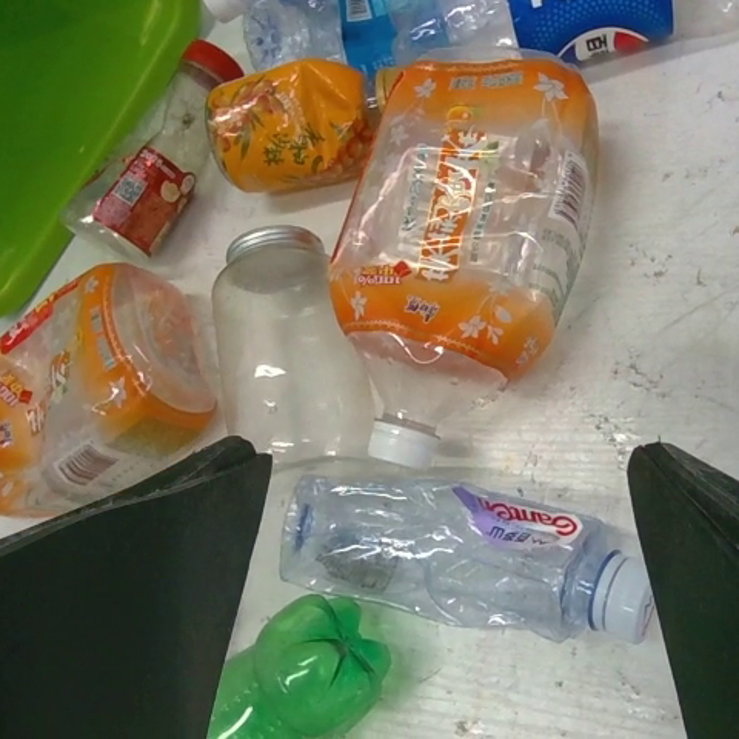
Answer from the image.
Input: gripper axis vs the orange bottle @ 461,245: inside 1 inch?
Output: no
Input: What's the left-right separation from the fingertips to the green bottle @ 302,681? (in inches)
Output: left 2.5 inches
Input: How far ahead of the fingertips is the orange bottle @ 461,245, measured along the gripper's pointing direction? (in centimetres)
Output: approx. 15.2 centimetres
